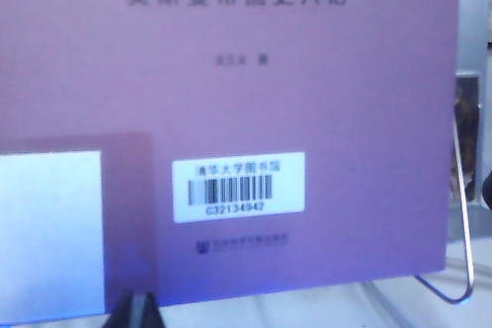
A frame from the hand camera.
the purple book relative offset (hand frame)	0.6 inches to the right, 1.1 inches up, 2.1 inches forward
